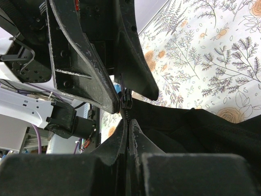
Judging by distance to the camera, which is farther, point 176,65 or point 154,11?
point 154,11

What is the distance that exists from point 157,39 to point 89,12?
31.1 cm

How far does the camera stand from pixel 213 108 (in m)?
0.27

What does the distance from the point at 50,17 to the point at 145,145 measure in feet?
0.46

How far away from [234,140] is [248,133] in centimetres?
1.7

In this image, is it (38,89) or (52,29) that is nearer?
(52,29)

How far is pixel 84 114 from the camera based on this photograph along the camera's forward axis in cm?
67.5

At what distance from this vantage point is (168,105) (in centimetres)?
34.2

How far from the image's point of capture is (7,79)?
30.6 cm

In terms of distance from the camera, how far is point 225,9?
0.32 meters

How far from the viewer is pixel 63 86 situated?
0.588 feet

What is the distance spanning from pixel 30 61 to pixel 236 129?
29.1 centimetres

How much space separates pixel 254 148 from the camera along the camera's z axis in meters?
0.18

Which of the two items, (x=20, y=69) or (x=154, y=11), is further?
(x=154, y=11)

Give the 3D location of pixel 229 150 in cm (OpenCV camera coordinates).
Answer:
(11.4, 6.0, 20.1)

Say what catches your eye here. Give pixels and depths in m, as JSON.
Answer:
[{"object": "jacket", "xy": [240, 139], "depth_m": 0.190}]

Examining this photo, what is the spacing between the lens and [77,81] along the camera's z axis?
173 mm

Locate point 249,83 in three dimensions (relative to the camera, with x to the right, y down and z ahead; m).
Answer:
(0.160, -0.020, 0.236)
